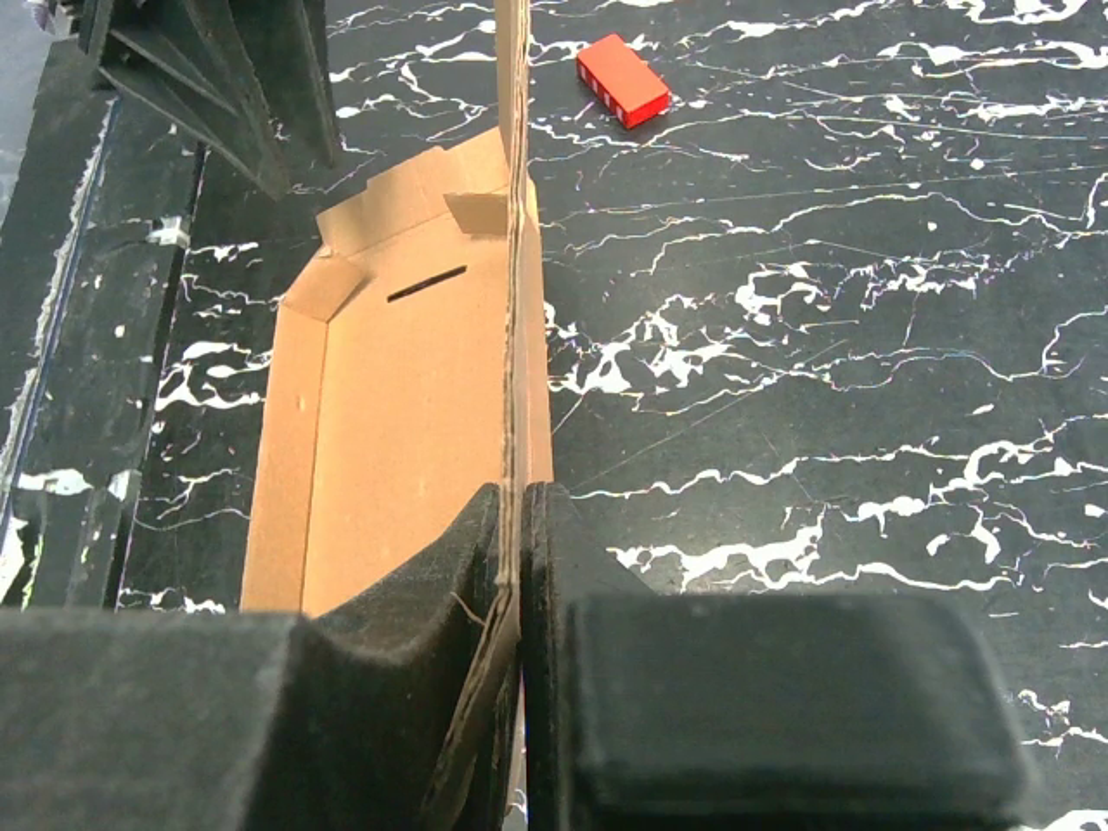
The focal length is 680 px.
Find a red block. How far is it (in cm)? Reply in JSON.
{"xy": [629, 87], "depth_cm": 38.7}
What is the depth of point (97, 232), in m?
0.412
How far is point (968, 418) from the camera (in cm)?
30.9
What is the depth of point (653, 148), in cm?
38.6
